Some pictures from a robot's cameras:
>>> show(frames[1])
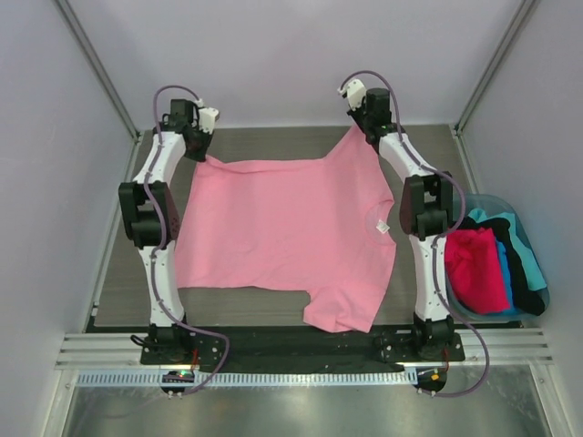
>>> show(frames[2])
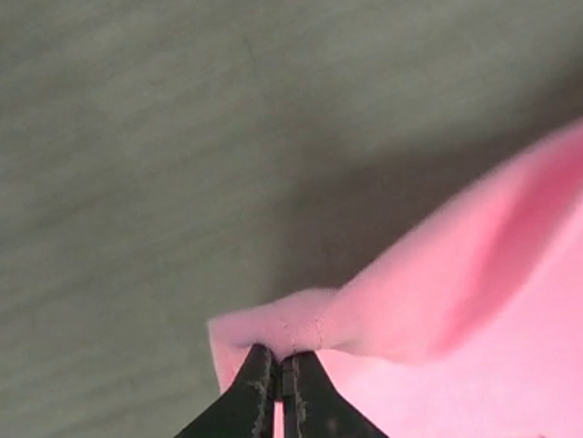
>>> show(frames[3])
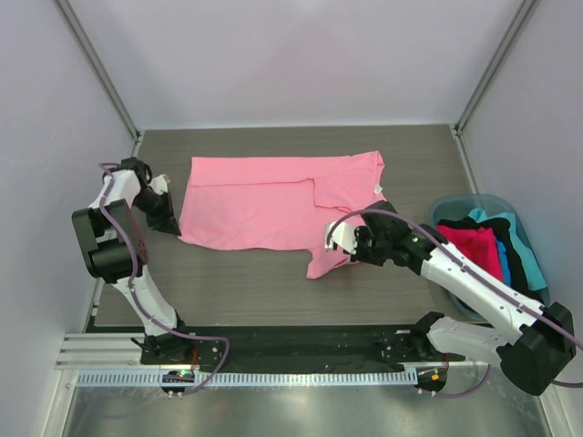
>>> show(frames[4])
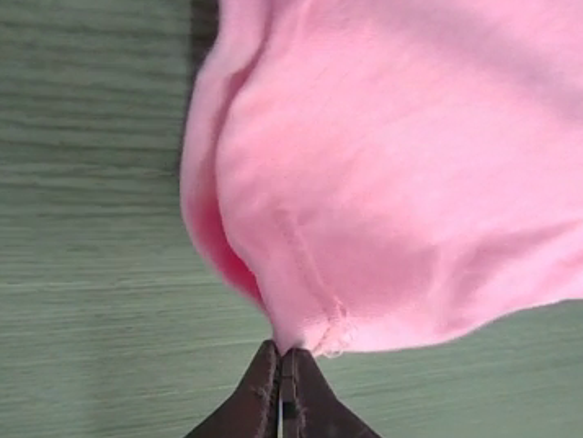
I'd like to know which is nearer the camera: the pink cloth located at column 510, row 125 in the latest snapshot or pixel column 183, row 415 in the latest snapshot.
pink cloth located at column 510, row 125 in the latest snapshot
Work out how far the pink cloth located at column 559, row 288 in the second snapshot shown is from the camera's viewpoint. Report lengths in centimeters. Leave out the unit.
21.4
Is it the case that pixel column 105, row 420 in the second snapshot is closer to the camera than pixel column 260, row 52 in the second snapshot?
No
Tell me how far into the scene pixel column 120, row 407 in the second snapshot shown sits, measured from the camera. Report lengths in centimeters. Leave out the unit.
24.8
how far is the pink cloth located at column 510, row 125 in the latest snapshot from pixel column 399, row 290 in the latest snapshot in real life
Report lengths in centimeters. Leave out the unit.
6.2
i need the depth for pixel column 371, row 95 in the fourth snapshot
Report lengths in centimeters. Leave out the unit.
15.6
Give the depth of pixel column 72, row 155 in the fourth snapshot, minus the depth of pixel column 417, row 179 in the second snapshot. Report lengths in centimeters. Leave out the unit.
-7.3
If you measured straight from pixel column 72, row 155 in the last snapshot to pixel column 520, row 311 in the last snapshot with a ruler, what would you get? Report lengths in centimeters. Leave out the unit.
17.9
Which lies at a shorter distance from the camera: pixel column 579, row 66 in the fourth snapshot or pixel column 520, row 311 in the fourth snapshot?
pixel column 579, row 66 in the fourth snapshot
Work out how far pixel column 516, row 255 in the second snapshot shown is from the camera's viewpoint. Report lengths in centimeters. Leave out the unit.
20.8
